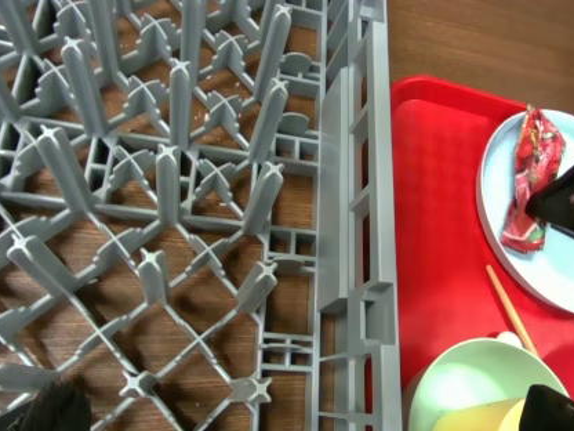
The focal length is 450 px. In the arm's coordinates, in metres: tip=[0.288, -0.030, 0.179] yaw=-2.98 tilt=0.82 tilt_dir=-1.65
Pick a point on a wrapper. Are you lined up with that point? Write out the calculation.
Wrapper: pixel (534, 166)
Spot straight below the gripper: (226, 406)
Gap right in the image ~ 0.230 m
Gap up in the image ~ 0.183 m
Image right, in the arm's axes = (cos(yaw), sin(yaw)) = (cos(-2.98), sin(-2.98)) = (-0.987, -0.161)
Image up, in the arm's axes = (-sin(yaw), cos(yaw)) = (0.161, -0.987)
Move = gap right * image right + gap up * image up = 0.230 * (-0.987, -0.161) + 0.183 * (0.161, -0.987) = (-0.198, -0.218) m
Goal = tip + move = (0.288, -0.030) + (-0.198, -0.218) = (0.090, -0.248) m
Distance to move = sqrt((-0.198)**2 + (-0.218)**2) = 0.294 m
Lined up (within 0.02 m)? 0.294 >= 0.02, so no
